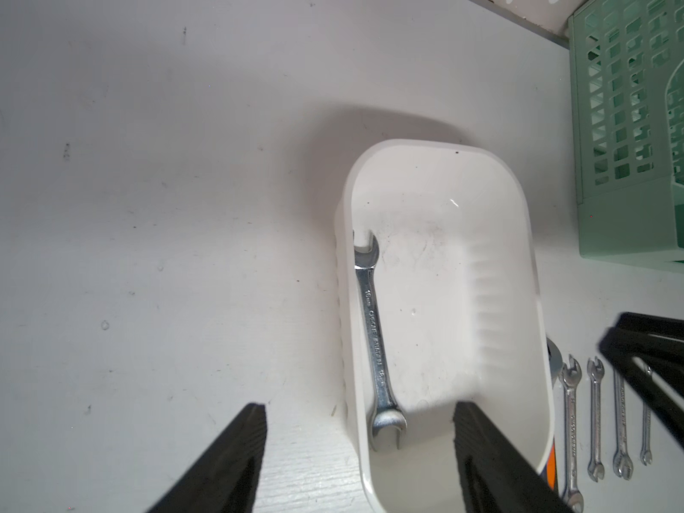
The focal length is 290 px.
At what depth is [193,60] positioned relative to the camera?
9.29 inches

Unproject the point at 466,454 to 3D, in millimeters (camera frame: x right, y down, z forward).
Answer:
(37, 55, 84)

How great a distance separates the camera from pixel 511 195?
0.247 m

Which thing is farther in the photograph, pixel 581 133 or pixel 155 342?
pixel 581 133

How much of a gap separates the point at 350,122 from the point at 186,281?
18.9 centimetres

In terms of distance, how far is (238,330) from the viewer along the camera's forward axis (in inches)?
8.83

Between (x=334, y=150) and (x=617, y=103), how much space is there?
353 millimetres

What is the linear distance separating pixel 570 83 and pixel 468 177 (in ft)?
0.951

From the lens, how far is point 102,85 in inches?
8.52

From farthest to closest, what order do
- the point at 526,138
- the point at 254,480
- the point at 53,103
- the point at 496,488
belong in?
the point at 526,138 > the point at 53,103 > the point at 254,480 > the point at 496,488

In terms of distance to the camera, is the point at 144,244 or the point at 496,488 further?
the point at 144,244

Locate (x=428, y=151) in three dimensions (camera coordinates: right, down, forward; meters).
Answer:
(0.068, -0.077, 0.220)

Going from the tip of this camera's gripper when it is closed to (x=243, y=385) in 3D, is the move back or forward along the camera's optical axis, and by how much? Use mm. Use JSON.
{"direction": "forward", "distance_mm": 126}

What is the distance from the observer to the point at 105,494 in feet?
0.636

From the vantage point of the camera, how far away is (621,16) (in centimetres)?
32.2

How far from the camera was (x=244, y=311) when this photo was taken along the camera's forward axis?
22.7 centimetres

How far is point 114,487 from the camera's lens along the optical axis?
19.5cm

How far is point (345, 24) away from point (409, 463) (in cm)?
38.6

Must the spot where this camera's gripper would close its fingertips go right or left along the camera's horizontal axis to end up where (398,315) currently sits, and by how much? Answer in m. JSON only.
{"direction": "right", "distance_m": 0.046}

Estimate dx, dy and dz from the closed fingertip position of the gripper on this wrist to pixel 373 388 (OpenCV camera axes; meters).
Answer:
(0.021, 0.058, 0.154)

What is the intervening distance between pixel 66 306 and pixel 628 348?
339 millimetres

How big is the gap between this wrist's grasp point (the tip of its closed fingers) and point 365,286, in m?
0.159

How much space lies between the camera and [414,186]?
26.5 cm

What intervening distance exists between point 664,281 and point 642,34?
0.315m

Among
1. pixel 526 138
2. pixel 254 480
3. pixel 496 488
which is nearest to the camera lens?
pixel 496 488

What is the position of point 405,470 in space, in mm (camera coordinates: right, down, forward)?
(54, 168, 241)

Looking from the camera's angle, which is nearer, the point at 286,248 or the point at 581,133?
the point at 286,248
